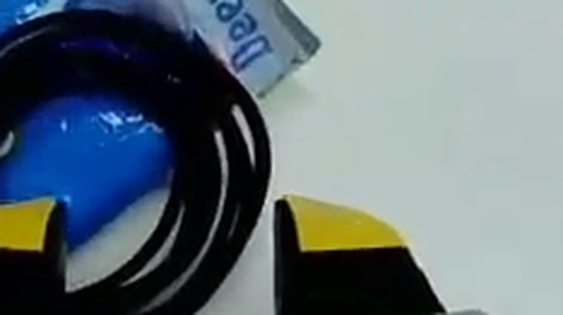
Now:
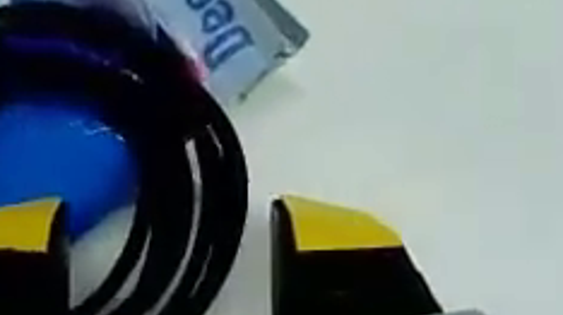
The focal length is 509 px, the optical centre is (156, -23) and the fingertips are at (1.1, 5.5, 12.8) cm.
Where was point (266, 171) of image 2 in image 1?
[281, 161]
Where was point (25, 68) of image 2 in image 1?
[75, 67]
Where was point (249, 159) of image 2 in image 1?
[273, 147]
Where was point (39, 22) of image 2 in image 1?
[89, 28]
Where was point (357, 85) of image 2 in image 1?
[361, 91]
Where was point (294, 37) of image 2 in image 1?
[308, 45]
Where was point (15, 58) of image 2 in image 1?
[67, 58]
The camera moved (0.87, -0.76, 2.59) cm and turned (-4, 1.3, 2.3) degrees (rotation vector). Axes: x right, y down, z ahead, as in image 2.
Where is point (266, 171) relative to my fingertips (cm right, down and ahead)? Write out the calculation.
Match in image 1: (281, 161)
Lens distortion: noticeable, but triangulation still works here
Without the rotation = (281, 161) rotated by (4, -1.3, -2.3) degrees = (273, 116)
Disparity in y = 116 - 171 = -55 px
Pixels from centre = 116 - (-23) = 139 px
Depth = (focal length * move down - pixels from centre * move ahead) / disparity = (509 * (-0.76) - 139 * 2.59) / (-55) = (-386.84 - 360.01) / (-55) = -746.85 / (-55) = 13.6 cm
Right of the camera ~ 3.2 cm
Down from the camera ~ 5.6 cm
Offset = (right, down, depth) - fingertips = (3.2, 5.6, 13.6) - (1.1, 5.5, 12.8) = (2.1, 0.1, 0.8) cm
Between the fingers? maybe
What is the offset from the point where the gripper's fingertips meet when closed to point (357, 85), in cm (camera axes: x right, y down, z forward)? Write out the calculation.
Match in image 1: (361, 91)
Lens distortion: noticeable, but triangulation still works here
Without the rotation = (361, 91) rotated by (4, -1.3, -2.3) degrees = (349, 46)
Disparity in y = 46 - 85 = -39 px
Pixels from centre = 46 - (-23) = 69 px
Depth = (focal length * move down - pixels from centre * move ahead) / disparity = (509 * (-0.76) - 69 * 2.59) / (-39) = (-386.84 - 178.71) / (-39) = -565.55 / (-39) = 14.5 cm
Right of the camera ~ 6.2 cm
Down from the camera ~ 3.3 cm
Offset = (right, down, depth) - fingertips = (6.2, 3.3, 14.5) - (1.1, 5.5, 12.8) = (5.1, -2.2, 1.7) cm
Between the fingers? no
